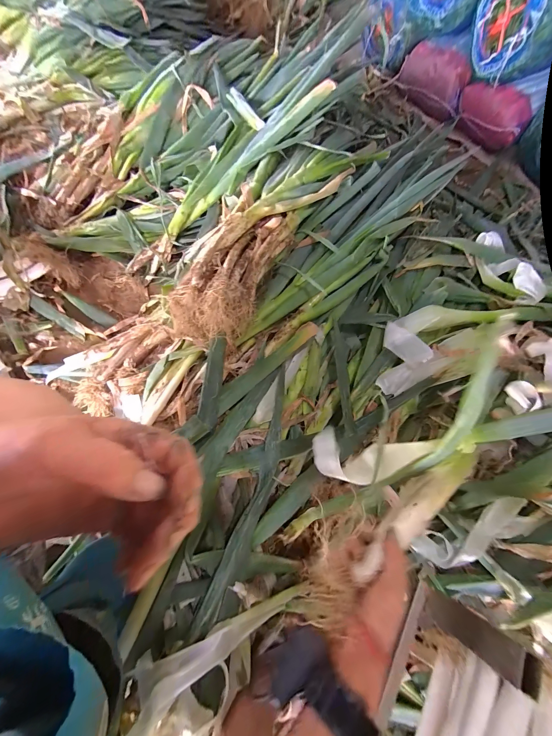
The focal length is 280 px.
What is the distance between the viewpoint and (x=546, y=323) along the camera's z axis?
0.609 m

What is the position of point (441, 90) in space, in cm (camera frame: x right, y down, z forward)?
(59.6, -99.9, 100.4)

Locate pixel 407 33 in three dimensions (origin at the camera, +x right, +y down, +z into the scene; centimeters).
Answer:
(48.4, -123.0, 102.7)

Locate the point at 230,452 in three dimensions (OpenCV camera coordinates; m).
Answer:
(-0.102, 0.188, 0.622)

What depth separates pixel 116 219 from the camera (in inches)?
32.07

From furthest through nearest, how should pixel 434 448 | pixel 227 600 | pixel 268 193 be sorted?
pixel 268 193, pixel 227 600, pixel 434 448

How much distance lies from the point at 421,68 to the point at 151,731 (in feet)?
6.440

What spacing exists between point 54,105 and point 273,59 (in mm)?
708

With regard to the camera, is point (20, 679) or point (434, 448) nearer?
point (20, 679)

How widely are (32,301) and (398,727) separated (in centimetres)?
129.1

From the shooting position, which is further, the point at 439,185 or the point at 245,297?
the point at 439,185

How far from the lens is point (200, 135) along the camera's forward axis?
2.526 feet

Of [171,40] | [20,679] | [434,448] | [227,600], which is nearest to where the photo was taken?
[20,679]

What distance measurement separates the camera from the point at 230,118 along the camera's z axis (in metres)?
0.752

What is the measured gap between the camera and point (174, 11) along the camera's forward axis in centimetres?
104.7

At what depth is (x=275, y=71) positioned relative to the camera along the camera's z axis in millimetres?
756

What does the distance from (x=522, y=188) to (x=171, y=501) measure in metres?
1.403

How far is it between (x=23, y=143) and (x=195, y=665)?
56.45 inches

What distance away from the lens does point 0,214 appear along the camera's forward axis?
0.857 metres

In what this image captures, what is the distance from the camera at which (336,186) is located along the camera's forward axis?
660 millimetres

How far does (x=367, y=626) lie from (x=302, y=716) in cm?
10.0

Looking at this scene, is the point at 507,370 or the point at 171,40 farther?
the point at 171,40

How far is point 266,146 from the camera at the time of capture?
0.690m
